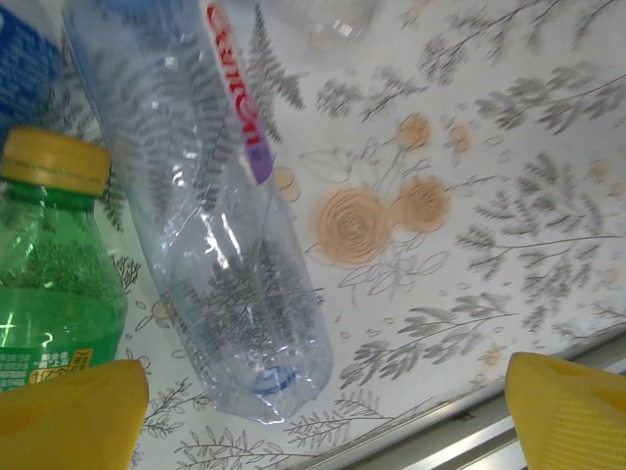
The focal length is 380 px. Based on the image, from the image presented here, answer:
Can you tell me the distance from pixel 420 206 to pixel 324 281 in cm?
6.4

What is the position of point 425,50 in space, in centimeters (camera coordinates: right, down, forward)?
(5.6, -9.4, 19.3)

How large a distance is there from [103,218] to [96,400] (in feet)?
0.351

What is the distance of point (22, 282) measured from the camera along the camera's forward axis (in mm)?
111

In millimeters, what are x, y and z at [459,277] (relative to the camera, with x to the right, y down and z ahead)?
(79, 23, 211)

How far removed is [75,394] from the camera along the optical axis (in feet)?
0.241

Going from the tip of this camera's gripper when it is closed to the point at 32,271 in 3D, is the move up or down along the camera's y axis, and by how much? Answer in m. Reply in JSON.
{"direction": "up", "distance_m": 0.023}

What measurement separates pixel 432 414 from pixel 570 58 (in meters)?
0.218

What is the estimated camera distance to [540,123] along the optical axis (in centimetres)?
21.5

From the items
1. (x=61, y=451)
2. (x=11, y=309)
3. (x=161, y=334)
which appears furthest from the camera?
(x=161, y=334)

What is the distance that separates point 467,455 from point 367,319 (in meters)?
0.110

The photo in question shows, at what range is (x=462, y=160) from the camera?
204 mm

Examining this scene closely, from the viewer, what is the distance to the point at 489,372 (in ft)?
0.730

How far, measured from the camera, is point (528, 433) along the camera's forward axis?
84 mm

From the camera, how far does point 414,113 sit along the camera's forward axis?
0.195 meters

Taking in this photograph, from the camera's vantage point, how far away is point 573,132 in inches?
8.71

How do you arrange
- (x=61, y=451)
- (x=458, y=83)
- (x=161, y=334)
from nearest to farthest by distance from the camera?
(x=61, y=451) → (x=161, y=334) → (x=458, y=83)

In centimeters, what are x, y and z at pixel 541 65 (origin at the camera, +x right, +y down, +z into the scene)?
(12.6, -9.5, 21.1)

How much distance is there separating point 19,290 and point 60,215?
0.026 metres

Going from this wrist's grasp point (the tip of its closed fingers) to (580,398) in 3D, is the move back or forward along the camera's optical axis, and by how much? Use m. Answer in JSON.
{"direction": "back", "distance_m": 0.026}

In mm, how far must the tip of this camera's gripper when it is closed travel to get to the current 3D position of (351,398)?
121

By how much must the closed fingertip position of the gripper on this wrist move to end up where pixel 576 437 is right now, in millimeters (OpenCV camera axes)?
(46, 2, -25)

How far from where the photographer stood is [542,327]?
0.751ft

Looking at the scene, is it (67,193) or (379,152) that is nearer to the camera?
(67,193)

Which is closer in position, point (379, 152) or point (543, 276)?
point (379, 152)

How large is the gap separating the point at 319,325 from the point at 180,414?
0.078 meters
